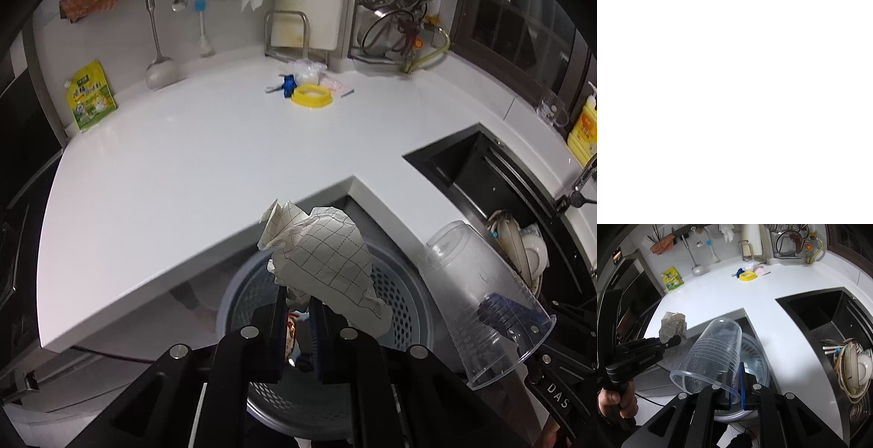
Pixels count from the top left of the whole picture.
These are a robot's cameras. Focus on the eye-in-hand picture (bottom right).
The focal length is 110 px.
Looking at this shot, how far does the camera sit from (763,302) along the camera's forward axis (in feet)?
0.913

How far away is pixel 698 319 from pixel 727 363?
0.843 ft

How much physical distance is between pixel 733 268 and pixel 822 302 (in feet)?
1.679

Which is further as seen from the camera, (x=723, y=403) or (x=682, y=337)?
(x=682, y=337)

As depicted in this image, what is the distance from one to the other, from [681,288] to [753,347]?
60.9cm

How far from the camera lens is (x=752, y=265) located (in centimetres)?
39.8

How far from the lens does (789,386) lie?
0.150 meters

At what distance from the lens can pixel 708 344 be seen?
0.107 metres

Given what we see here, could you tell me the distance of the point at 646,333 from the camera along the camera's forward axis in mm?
390

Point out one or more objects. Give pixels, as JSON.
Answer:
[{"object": "clear plastic cup", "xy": [714, 351]}]

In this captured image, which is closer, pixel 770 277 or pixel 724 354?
pixel 724 354

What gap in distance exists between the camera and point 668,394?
883 millimetres

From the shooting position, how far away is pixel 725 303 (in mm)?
320

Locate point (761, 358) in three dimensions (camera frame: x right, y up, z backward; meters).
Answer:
(0.072, -0.049, -0.295)

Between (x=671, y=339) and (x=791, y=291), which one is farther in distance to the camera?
(x=791, y=291)

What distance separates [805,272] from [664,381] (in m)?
1.081

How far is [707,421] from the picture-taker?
0.147 ft

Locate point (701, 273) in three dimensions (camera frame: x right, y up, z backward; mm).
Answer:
(-237, 480, -603)
